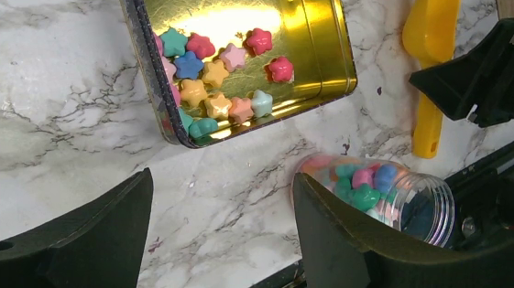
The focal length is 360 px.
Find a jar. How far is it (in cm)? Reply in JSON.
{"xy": [407, 199], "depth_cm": 27.1}
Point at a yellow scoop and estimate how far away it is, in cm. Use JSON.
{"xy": [431, 21], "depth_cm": 38.6}
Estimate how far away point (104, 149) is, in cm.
27.6
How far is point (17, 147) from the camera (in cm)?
25.0
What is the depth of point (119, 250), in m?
0.107
